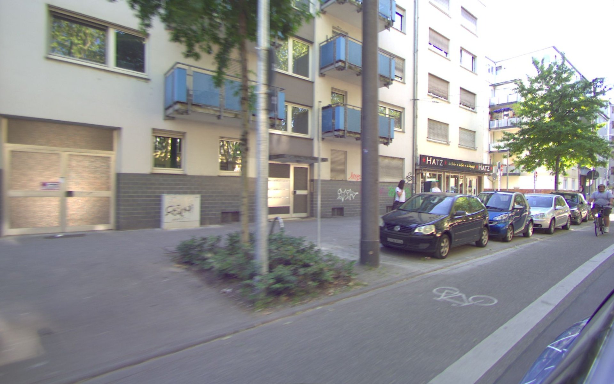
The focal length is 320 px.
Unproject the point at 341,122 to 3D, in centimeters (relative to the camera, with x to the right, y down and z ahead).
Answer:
(157, -259, 1300)

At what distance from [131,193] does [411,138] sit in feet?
48.7

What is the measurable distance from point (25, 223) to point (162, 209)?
3.33 metres

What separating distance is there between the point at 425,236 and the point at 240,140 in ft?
24.6

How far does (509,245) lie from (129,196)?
36.5 feet

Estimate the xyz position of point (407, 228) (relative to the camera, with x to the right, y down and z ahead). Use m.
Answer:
(2.39, 0.89, 7.29)

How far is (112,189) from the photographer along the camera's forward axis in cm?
954

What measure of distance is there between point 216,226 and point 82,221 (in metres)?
3.75

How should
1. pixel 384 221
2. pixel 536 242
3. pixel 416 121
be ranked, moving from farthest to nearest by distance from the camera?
pixel 416 121, pixel 536 242, pixel 384 221

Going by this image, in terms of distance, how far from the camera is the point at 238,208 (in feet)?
38.2

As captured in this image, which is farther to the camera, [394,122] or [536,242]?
[394,122]

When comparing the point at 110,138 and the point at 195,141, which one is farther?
the point at 195,141

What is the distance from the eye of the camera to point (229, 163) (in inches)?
556

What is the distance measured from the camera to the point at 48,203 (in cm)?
862

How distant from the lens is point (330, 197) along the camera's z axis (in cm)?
1451

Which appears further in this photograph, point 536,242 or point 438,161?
point 438,161

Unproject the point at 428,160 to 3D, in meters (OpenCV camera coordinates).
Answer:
(7.38, -1.60, 18.66)

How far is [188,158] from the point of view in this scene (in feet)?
34.6

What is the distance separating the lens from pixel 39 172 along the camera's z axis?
8502 millimetres

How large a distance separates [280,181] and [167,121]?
190 inches

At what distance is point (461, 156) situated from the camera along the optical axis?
22.2m

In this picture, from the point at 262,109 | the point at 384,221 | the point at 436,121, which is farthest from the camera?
the point at 436,121

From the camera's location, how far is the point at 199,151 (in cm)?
1078
